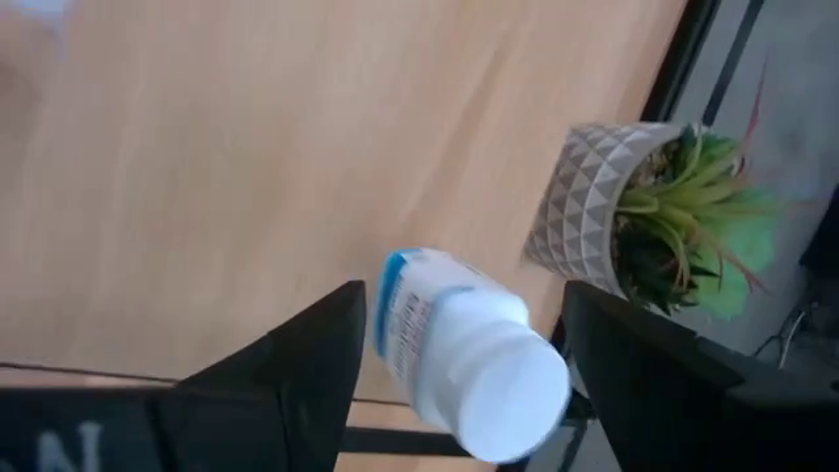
**Which of the blue-edged label seen at <409, 310> or the potted plant seen at <656, 209> does not have the other one to its left, from the camera's view?**
The blue-edged label.

**When the blue-edged label seen at <409, 310> is spotted after the potted plant seen at <656, 209> during a straight side-to-side glance across the photo, toward which side, left or right, is the glance moving?**
Left.

**With pixel rows counted downward from the top edge, which has the larger row number, the potted plant seen at <656, 209> or the blue-edged label seen at <409, 310>?**
The blue-edged label.

**If the camera faces along -z, as in OpenGL, which would have the larger z coordinate, the potted plant seen at <656, 209> or the blue-edged label seen at <409, 310>?**
The blue-edged label.

